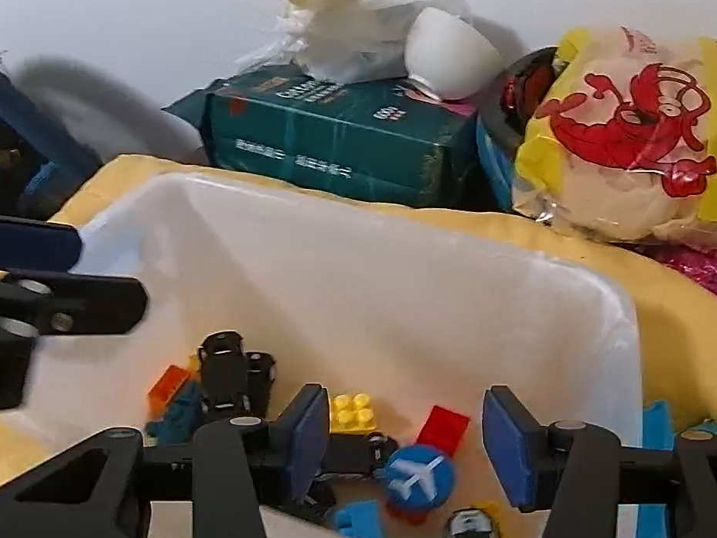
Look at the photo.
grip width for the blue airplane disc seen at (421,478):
0.041 metres
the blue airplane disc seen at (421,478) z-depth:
0.299 metres
